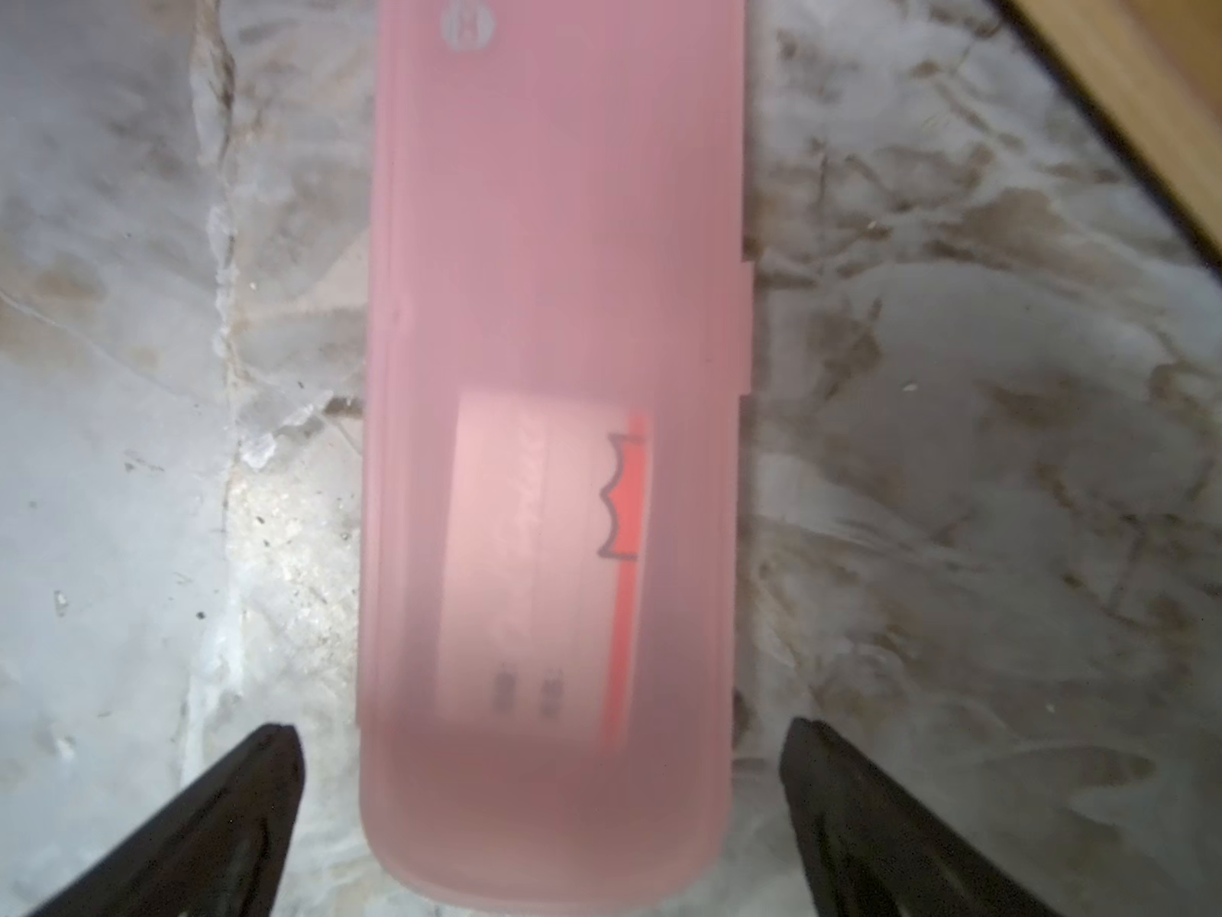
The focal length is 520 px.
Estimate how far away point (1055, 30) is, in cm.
11.0
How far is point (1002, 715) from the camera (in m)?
0.119
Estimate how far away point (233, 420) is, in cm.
12.0
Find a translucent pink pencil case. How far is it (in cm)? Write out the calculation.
Location: (558, 322)
Edges: (367, 448), (736, 459)
Size in the image = √((736 − 367)² + (459 − 448)²) = 369 px
Physical size ≈ 8.5 cm
Depth = focal length × physical size ÷ size in the image = 520 × 8.5 ÷ 369 = 12.0 cm
